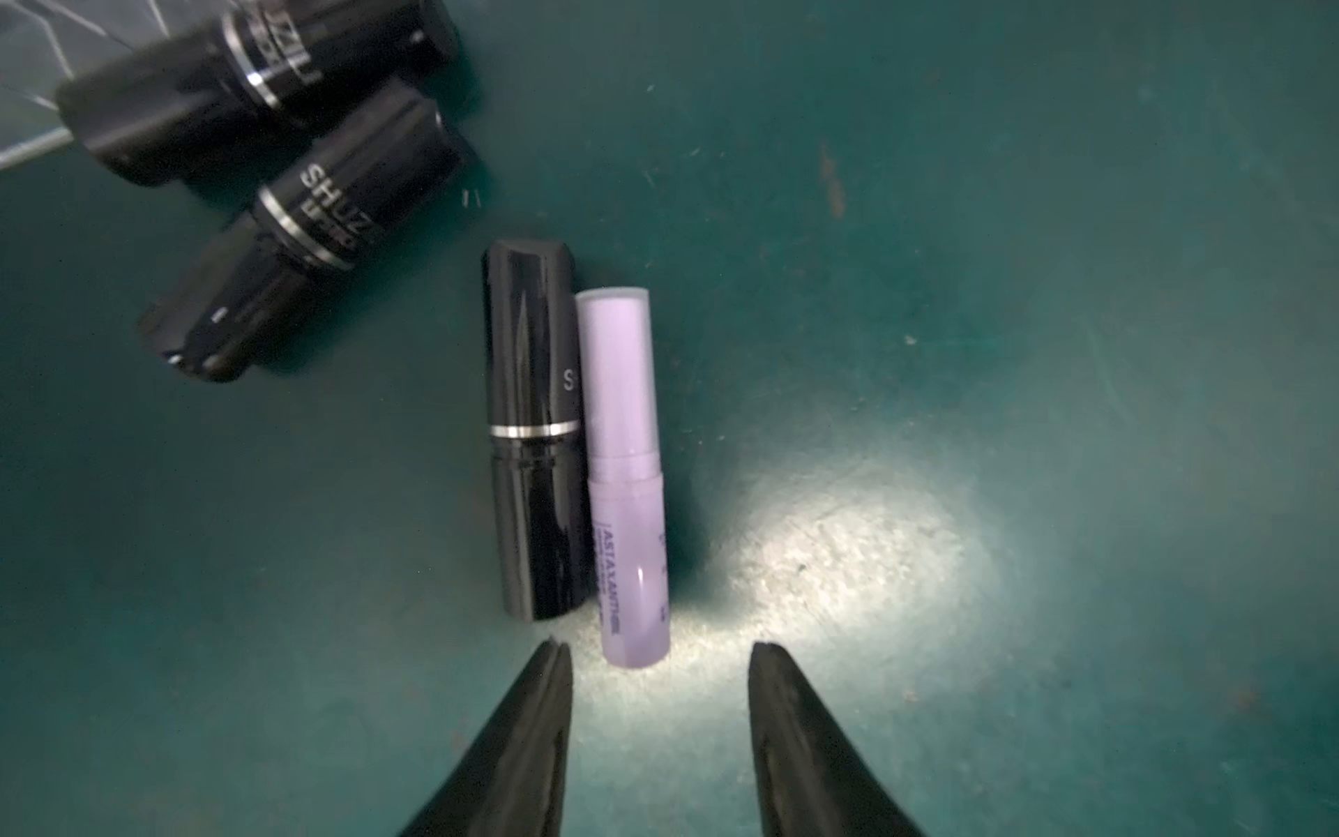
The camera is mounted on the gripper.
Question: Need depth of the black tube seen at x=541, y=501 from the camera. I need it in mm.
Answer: The black tube seen at x=541, y=501 has a depth from the camera of 103 mm.

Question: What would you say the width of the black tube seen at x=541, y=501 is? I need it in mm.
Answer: The width of the black tube seen at x=541, y=501 is 19 mm.

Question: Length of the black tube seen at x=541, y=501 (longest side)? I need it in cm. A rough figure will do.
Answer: At its longest, the black tube seen at x=541, y=501 measures roughly 8 cm.

